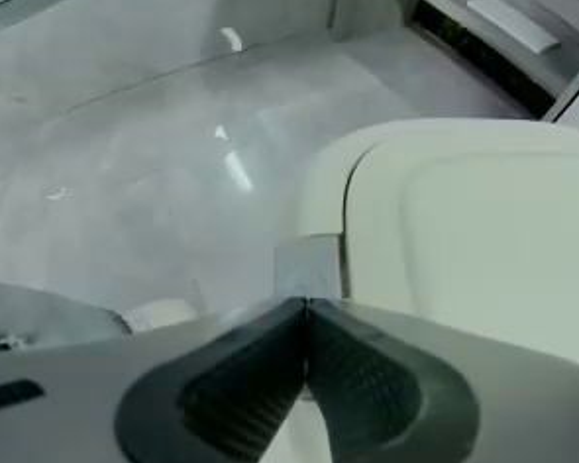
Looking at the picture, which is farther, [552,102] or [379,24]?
[379,24]

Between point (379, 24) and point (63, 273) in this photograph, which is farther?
point (379, 24)

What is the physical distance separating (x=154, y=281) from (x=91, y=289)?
0.13 m

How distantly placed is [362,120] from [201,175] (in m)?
0.41

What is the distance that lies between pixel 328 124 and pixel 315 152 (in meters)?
0.09

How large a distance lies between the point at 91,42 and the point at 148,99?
210 mm

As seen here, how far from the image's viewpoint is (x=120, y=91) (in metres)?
0.72

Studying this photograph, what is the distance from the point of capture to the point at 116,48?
607 mm

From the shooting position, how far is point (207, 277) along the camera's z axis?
1.802 ft

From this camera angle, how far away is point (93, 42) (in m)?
0.56

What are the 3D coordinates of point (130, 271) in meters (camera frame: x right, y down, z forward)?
(-0.304, 0.086, 0.549)

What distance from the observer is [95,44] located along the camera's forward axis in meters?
0.57

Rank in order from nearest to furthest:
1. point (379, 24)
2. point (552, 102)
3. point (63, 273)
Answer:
point (63, 273)
point (552, 102)
point (379, 24)

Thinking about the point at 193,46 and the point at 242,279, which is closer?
the point at 242,279

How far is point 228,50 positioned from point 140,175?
0.46 metres

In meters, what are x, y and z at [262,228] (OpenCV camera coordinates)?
(-0.054, -0.005, 0.583)

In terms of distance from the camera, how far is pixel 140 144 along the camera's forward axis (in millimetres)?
655

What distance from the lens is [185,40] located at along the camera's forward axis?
0.68 metres

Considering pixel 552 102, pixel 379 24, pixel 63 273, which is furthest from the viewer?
pixel 379 24

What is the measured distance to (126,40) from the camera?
60.0cm

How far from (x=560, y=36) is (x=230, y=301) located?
2.916 ft

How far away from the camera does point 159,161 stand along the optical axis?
638 millimetres

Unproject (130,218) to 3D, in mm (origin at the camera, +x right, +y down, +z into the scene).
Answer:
(-331, -16, 587)
